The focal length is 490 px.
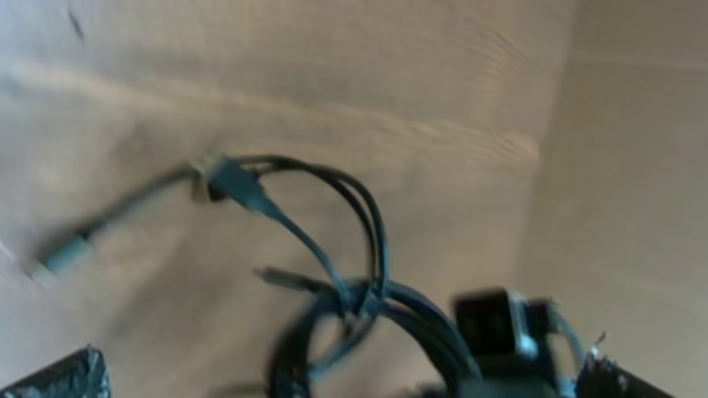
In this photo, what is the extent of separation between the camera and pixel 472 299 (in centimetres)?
31.5

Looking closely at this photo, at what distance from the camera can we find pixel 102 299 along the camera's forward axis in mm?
258

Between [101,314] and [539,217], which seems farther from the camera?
[539,217]

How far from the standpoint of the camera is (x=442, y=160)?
0.567 meters

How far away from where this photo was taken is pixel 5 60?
0.646ft

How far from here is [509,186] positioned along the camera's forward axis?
0.805 metres

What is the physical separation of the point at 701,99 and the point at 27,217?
3.082 ft

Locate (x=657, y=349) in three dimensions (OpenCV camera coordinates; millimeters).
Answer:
(543, 269, 865)

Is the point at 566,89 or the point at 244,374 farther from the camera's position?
the point at 566,89

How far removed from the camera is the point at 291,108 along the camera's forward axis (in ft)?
1.117

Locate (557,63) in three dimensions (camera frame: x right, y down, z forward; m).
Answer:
(0.357, -0.238, 0.858)

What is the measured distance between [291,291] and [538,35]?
0.574 meters

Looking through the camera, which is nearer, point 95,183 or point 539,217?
point 95,183

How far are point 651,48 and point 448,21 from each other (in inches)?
21.16

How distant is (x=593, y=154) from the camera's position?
0.897 metres

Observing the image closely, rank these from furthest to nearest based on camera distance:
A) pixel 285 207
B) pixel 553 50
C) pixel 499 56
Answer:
pixel 553 50 > pixel 499 56 > pixel 285 207

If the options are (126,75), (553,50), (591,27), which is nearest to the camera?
(126,75)

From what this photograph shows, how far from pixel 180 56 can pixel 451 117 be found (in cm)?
36.3

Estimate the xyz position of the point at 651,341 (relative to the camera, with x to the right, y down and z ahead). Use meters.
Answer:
(0.534, 0.257, 0.868)

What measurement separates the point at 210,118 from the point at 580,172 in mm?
805

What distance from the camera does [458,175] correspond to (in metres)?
0.620

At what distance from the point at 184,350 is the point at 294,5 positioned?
23.8 centimetres

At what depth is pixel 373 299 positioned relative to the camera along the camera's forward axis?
0.249 meters
